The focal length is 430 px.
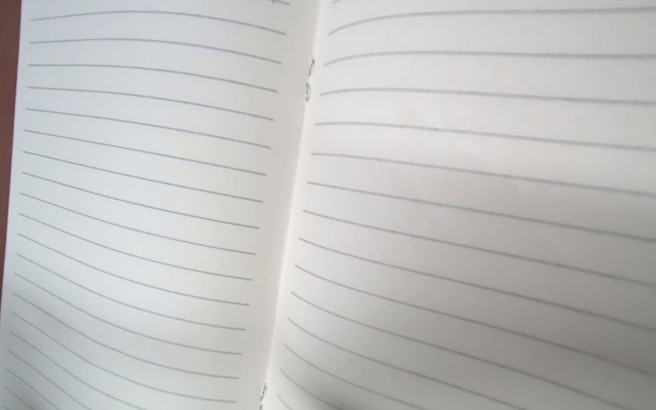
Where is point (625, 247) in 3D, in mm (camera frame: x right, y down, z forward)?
(61, 8, 83)

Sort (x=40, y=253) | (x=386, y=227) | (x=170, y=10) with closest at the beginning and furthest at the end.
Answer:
(x=386, y=227)
(x=170, y=10)
(x=40, y=253)

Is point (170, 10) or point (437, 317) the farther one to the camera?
point (170, 10)

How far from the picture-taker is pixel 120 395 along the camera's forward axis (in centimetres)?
17.3

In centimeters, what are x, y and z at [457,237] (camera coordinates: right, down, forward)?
(3.3, 0.8, 10.6)

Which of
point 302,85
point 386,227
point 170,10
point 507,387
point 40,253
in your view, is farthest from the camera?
point 40,253

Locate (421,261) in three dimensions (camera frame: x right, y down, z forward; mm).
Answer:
(25, 14, 112)

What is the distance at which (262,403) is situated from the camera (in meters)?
0.147

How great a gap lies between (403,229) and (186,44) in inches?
4.08

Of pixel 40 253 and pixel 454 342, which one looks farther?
pixel 40 253

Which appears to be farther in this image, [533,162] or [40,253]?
[40,253]

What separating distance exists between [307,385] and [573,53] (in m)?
0.111

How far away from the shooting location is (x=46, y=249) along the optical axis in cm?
20.7

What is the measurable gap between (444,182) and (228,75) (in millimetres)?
87

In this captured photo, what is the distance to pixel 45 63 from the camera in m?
0.220

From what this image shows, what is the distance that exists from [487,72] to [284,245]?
8.0 centimetres

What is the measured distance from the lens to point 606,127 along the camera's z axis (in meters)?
0.088

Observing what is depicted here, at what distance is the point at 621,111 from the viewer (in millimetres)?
87

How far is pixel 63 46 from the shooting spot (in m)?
0.210

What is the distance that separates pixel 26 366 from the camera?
0.220 meters

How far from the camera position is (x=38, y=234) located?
21.2 cm

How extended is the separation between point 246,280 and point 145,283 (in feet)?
0.145
